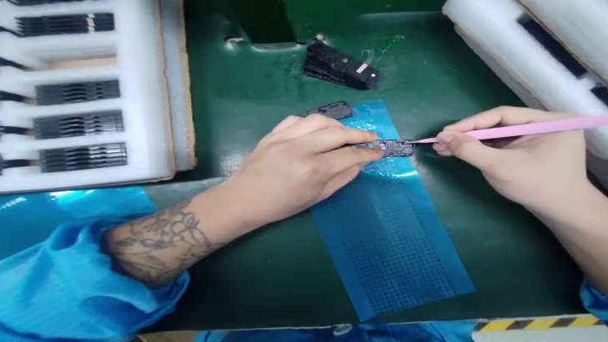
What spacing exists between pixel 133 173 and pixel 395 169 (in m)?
0.212

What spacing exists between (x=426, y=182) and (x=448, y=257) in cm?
9.3

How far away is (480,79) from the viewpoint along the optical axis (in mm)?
231

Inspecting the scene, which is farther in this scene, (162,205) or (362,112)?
(162,205)

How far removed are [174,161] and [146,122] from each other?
0.046 m

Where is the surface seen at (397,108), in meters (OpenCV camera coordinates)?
(0.091, -0.080, 0.241)

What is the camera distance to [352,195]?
0.248m

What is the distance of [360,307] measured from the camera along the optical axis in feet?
0.800

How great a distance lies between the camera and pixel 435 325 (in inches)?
13.68

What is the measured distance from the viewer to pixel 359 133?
0.696 ft

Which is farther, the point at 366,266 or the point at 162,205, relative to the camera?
the point at 162,205

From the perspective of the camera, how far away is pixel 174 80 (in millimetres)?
248

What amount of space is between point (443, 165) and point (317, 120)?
134 mm

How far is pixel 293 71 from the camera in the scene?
0.827 feet

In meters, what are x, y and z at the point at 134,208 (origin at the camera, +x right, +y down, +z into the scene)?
(-0.156, 0.046, 0.277)

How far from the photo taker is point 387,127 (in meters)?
0.242

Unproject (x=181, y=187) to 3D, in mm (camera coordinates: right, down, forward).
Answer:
(-113, 20, 271)

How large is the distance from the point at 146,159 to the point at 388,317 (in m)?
0.271

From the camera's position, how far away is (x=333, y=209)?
0.819 ft

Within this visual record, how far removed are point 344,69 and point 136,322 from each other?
31.0cm
